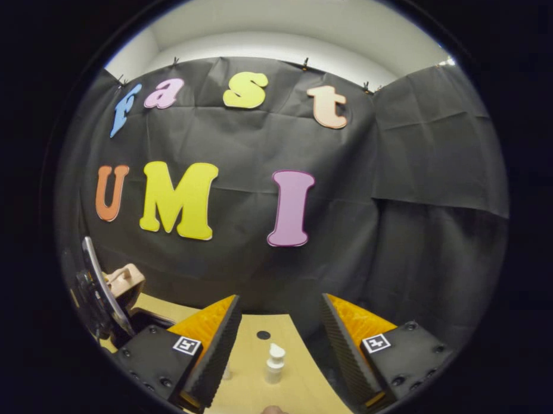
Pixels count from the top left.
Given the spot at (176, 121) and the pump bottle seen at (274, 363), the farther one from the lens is the spot at (176, 121).
